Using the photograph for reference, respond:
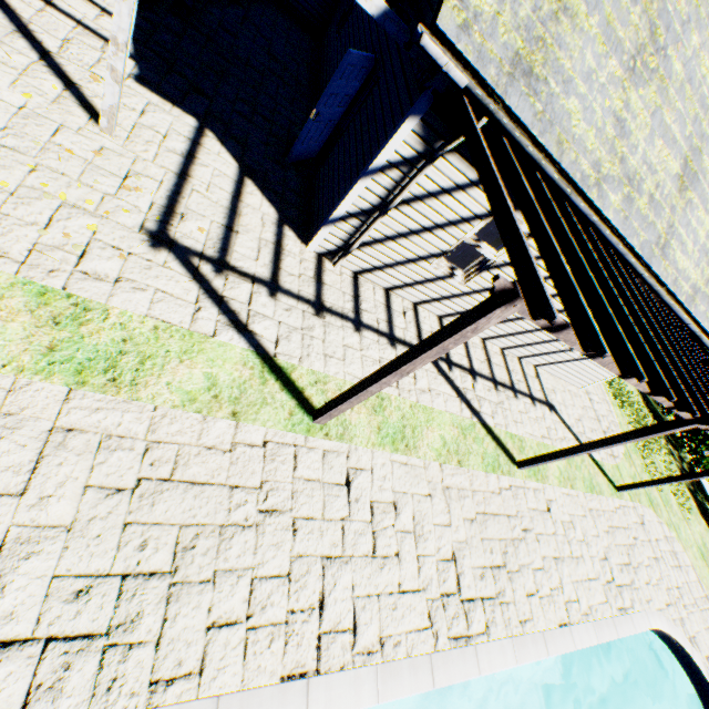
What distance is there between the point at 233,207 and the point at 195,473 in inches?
162

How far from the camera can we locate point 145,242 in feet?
14.5

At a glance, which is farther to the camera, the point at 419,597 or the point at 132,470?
the point at 419,597

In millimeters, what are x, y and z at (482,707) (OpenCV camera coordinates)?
(2677, 7383, 7418)

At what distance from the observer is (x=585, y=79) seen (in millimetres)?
4781

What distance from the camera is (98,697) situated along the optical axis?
2547 millimetres

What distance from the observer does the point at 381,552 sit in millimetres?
4461

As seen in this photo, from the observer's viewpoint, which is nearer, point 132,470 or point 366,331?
point 132,470

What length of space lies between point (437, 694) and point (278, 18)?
17.2m

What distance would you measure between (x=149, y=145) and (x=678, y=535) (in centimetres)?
1673

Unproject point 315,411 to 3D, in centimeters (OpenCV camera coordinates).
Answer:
(-53, 76, 474)

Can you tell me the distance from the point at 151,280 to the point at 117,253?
462 millimetres

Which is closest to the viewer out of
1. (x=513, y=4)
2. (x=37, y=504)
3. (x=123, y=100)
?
(x=37, y=504)

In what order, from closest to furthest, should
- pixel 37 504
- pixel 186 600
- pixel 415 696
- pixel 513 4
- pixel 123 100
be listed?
pixel 37 504 < pixel 186 600 < pixel 513 4 < pixel 123 100 < pixel 415 696

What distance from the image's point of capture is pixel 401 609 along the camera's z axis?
4.27 meters

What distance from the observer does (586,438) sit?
10.1 meters

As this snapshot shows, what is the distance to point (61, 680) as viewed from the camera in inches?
97.7

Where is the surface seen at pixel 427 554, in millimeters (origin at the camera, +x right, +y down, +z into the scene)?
(997, 2748, 4871)

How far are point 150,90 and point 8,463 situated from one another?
19.4ft

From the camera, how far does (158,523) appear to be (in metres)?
3.22

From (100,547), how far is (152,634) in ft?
2.67

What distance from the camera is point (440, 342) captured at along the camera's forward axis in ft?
10.5

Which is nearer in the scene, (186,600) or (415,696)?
(186,600)
